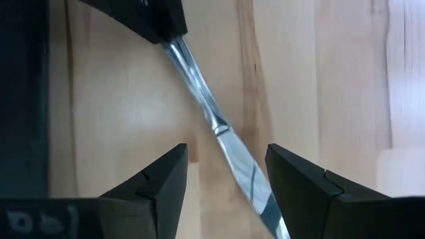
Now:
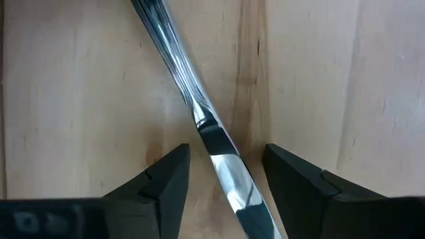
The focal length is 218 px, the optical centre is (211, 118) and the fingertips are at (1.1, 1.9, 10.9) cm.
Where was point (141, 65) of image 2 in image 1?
[173, 89]
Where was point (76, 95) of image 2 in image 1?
[129, 113]
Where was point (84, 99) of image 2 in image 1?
[135, 116]
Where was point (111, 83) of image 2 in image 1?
[154, 103]
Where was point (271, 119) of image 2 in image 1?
[269, 120]
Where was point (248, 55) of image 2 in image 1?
[249, 73]
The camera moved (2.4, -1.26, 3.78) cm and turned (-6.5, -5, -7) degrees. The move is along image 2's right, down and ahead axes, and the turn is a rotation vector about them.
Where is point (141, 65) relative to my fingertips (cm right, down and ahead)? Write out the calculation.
Match in image 1: (173, 89)
Lens distortion: small
Without the rotation = (173, 89) rotated by (6.5, 5, 7) degrees = (197, 60)
Disparity in x = 197 - 141 = 56 px
Pixels from centre = 197 - 211 = -14 px
Depth = (focal length * move right - pixels from centre * move ahead) / disparity = (218 * 2.4 - (-14) * 3.78) / 56 = (523.2 - (-52.92)) / 56 = 576.12 / 56 = 10.3 cm
Right of the camera = (x - centre x) * depth / focal length = (141 - 211) * 10.3 / 218 = -3.3 cm
Down from the camera = (y - centre y) * depth / focal length = (65 - 118) * 10.3 / 218 = -2.5 cm
From the fingertips = (right, down, depth) - fingertips = (-3.3, -2.5, 10.3) - (1.1, 1.9, 10.9) = (-4.4, -4.4, -0.6) cm
Between the fingers? no
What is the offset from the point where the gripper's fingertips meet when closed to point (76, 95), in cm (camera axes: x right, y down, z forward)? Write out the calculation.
Match in image 1: (129, 113)
Lens distortion: small
Without the rotation = (129, 113) rotated by (6.5, 5, 7) degrees = (152, 80)
Disparity in x = 152 - 76 = 76 px
Pixels from centre = 152 - 211 = -59 px
Depth = (focal length * move right - pixels from centre * move ahead) / disparity = (218 * 2.4 - (-59) * 3.78) / 76 = (523.2 - (-223.02)) / 76 = 746.22 / 76 = 9.8 cm
Right of the camera = (x - centre x) * depth / focal length = (76 - 211) * 9.8 / 218 = -6.1 cm
Down from the camera = (y - centre y) * depth / focal length = (95 - 118) * 9.8 / 218 = -1.0 cm
From the fingertips = (right, down, depth) - fingertips = (-6.1, -1.0, 9.8) - (1.1, 1.9, 10.9) = (-7.2, -2.9, -1.1) cm
Between the fingers? no
